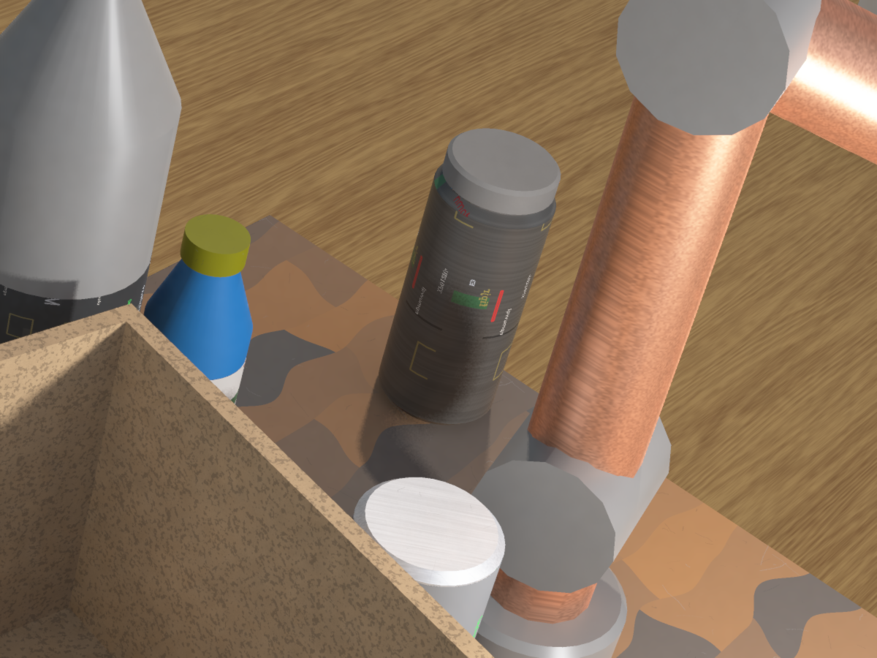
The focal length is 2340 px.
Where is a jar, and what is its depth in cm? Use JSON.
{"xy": [469, 275], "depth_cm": 117.8}
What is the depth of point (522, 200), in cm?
115.5
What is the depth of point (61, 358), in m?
0.956
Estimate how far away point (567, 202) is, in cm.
298.3
